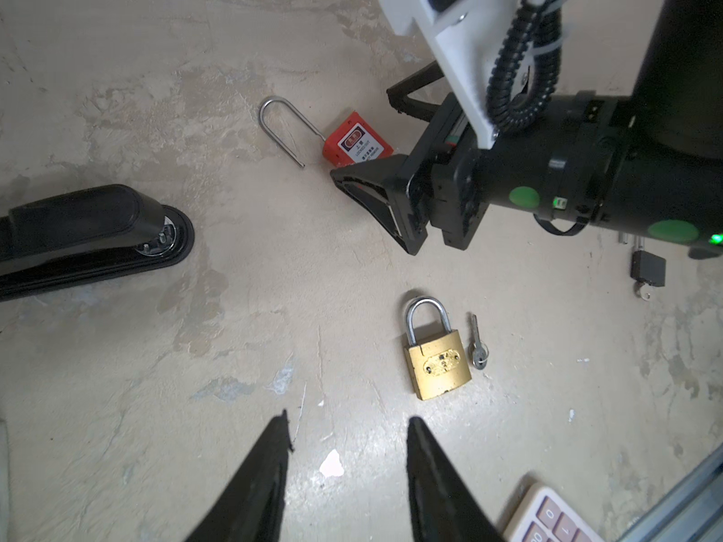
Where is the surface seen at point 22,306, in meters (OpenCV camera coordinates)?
(-0.219, 0.021, 0.186)

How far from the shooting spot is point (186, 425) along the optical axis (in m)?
0.205

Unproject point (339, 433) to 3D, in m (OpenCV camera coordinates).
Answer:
(-0.018, 0.115, 0.233)

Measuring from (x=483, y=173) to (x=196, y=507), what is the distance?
26.6cm

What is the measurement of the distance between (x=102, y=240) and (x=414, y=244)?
7.03 inches

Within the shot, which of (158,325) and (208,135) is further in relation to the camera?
(208,135)

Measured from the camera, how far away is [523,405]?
0.281 metres

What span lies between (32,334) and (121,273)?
6.2 cm

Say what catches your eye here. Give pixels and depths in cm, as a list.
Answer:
- black stapler (49,240): 14.9 cm
- small black padlock (647,268): 33.3 cm
- small silver key (477,347): 26.9 cm
- red padlock (357,142): 24.3 cm
- brass padlock (436,366): 24.4 cm

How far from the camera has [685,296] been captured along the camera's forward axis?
357 millimetres

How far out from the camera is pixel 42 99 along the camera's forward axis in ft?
0.662

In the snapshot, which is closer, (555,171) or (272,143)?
(555,171)

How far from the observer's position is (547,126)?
146 mm

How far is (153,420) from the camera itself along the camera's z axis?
200 millimetres

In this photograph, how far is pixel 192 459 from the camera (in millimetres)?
204

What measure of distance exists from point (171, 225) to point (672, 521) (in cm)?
51.0

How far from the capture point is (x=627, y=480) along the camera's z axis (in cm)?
30.3

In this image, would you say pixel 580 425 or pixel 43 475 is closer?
pixel 43 475
